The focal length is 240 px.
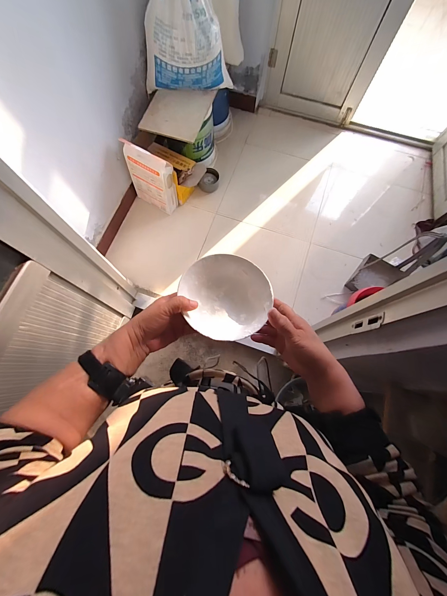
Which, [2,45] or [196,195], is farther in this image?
[196,195]

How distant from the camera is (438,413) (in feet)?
1.974

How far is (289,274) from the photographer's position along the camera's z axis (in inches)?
57.28

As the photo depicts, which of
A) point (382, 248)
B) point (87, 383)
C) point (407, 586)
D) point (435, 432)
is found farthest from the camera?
point (382, 248)

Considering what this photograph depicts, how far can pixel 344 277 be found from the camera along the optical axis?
1430mm

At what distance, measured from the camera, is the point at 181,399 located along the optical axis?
0.281m

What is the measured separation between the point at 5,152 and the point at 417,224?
206.4 cm

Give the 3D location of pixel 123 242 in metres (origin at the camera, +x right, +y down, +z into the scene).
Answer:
(-0.629, -0.349, 1.529)

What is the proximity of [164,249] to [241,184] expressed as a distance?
686mm

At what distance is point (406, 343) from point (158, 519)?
1.541 ft

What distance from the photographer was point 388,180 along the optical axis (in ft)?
5.573

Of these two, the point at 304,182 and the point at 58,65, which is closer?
the point at 58,65

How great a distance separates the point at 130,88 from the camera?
124.1cm

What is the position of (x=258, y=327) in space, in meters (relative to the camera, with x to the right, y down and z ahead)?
(0.056, 0.046, 0.382)

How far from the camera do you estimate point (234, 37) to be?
1.283m

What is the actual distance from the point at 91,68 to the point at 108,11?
0.209 meters

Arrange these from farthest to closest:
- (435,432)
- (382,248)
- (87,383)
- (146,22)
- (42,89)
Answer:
(382,248) > (146,22) > (42,89) > (435,432) > (87,383)

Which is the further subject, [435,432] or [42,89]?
[42,89]

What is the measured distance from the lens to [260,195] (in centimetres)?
161.7

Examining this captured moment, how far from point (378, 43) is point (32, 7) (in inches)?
62.52

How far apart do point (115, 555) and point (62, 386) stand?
22.0 centimetres

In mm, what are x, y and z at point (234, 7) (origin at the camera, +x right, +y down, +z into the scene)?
(51, -1389, 1163)

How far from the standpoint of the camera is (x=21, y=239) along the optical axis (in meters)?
0.583
